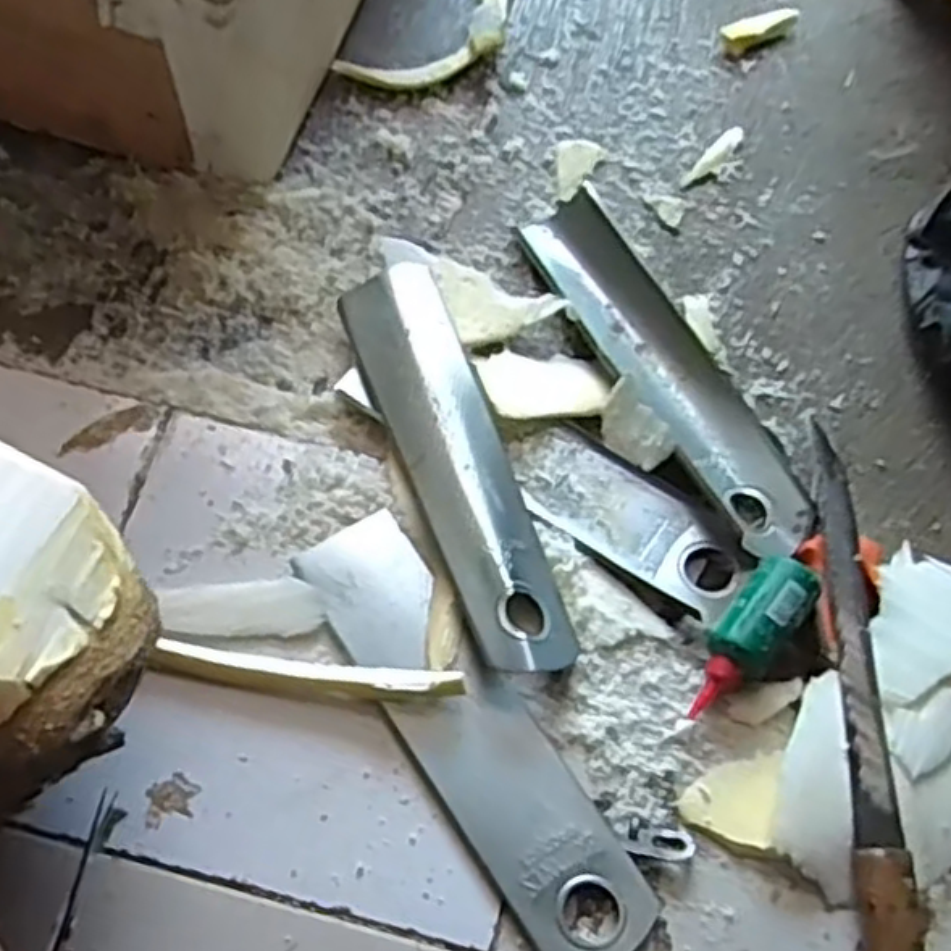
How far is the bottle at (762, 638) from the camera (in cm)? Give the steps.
Edge pixels: (805, 565), (689, 720)
Actual span ≈ 12.2 cm
Apparent span = √((805 - 689)² + (720 - 565)²) = 194 px
Focal length ≈ 1010 px
Distance = focal length × actual span / apparent span = 1010 × 12.2 / 194 = 63.5 cm
